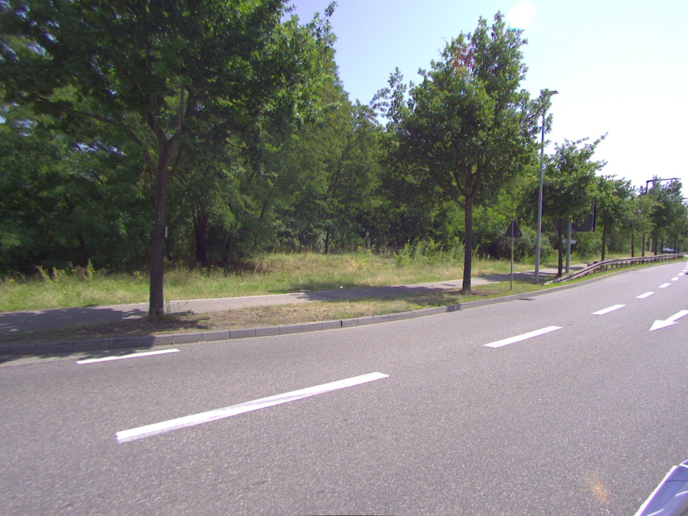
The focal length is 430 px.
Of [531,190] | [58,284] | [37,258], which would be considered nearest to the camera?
[58,284]

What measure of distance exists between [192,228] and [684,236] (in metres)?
64.7

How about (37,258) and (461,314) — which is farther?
(37,258)

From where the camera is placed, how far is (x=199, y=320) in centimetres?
875

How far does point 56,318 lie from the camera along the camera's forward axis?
30.3ft

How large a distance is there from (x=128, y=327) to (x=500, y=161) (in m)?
11.5

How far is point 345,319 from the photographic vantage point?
965cm

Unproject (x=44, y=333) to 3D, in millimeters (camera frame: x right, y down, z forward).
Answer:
(-5402, 1299, 7797)

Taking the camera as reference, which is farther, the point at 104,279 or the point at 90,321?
the point at 104,279

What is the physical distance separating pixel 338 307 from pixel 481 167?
7.98m

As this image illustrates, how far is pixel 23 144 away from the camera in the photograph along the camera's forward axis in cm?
1440

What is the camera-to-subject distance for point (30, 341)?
7071 millimetres

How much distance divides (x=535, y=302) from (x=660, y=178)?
48.1 metres

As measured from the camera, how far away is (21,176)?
1516cm

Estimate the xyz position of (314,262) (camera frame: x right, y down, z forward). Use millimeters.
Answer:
(-1565, 260, 22445)

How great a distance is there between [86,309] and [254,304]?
386 cm

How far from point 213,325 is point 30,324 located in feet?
12.4

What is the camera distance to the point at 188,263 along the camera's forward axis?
1931 cm

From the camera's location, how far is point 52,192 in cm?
1454

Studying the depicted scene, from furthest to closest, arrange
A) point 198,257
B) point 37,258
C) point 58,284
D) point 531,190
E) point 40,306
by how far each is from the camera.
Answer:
point 531,190 > point 198,257 > point 37,258 > point 58,284 > point 40,306

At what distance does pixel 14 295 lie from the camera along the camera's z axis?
11.1 m

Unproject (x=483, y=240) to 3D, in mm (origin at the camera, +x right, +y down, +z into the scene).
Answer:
(11149, -1376, 33785)

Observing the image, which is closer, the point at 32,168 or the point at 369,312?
the point at 369,312
